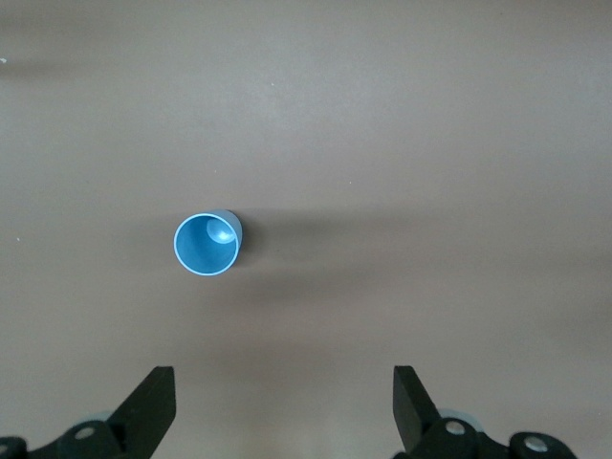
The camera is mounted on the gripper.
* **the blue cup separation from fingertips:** 16 in
